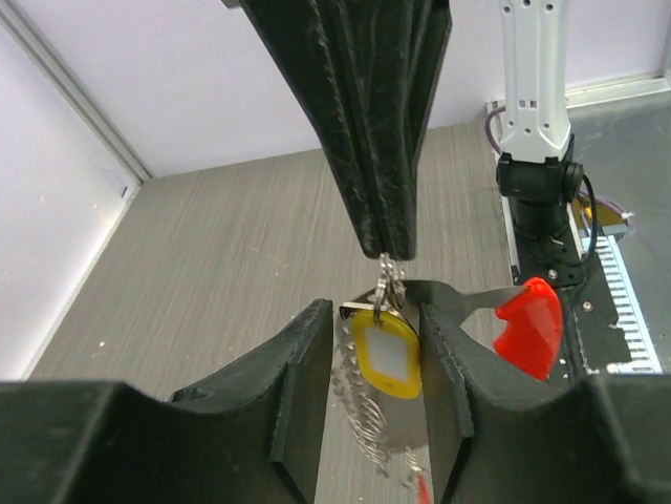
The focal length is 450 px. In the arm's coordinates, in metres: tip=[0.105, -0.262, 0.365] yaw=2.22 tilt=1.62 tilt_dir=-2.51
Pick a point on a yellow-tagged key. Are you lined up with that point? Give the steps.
Yellow-tagged key: pixel (386, 341)
Where the gripper would land if lowered straight down: (373, 309)
Offset right in the image: about 0.004 m
Offset up in the image: about -0.014 m
Image right, in the arm's axes = (cos(yaw), sin(yaw)) = (cos(2.22), sin(2.22)) = (-0.605, 0.797)
Image up, in the arm's axes = (-sin(yaw), cos(yaw)) = (-0.797, -0.605)
Move = offset right * image right + offset up * image up = 0.004 * (-0.605, 0.797) + (-0.014) * (-0.797, -0.605) = (0.009, 0.012) m
Goal = tip + move = (0.105, -0.262) + (0.009, 0.012) = (0.114, -0.250) m
Length of the move = sqrt(0.009^2 + 0.012^2) = 0.015 m
Lined up (within 0.02 m)? 0.015 < 0.02, so yes
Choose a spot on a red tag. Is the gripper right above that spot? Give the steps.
Red tag: pixel (527, 343)
Where the gripper would land if lowered straight down: (373, 309)
Offset right in the image: about 0.048 m
Offset up in the image: about 0.004 m
Image right, in the arm's axes = (cos(yaw), sin(yaw)) = (cos(2.22), sin(2.22)) = (-0.605, 0.797)
Image up, in the arm's axes = (-sin(yaw), cos(yaw)) = (-0.797, -0.605)
Move = offset right * image right + offset up * image up = 0.048 * (-0.605, 0.797) + 0.004 * (-0.797, -0.605) = (-0.032, 0.036) m
Goal = tip + move = (0.105, -0.262) + (-0.032, 0.036) = (0.073, -0.226) m
Length of the move = sqrt((-0.032)^2 + 0.036^2) = 0.048 m
Lined up (within 0.02 m)? 0.048 >= 0.02, so no
